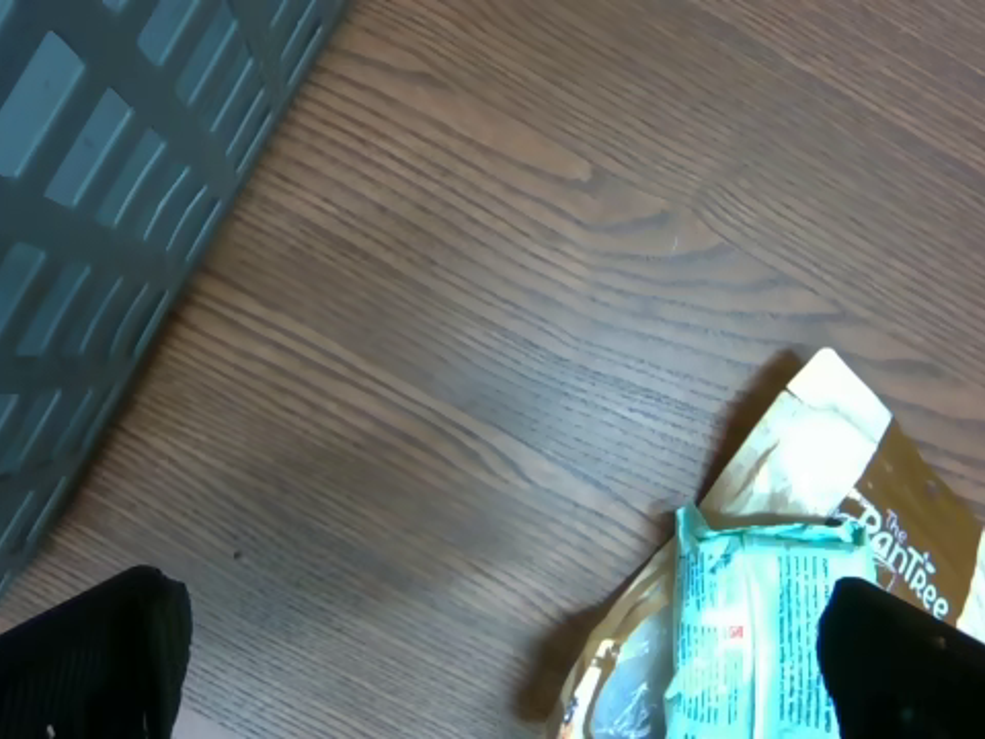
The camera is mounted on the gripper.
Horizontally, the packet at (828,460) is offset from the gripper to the right.
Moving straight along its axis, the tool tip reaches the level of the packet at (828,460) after 15.3 cm.
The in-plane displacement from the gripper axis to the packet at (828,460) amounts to 13.2 cm to the right and 7.7 cm down.
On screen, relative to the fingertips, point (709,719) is lower.
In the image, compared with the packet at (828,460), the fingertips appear lower.
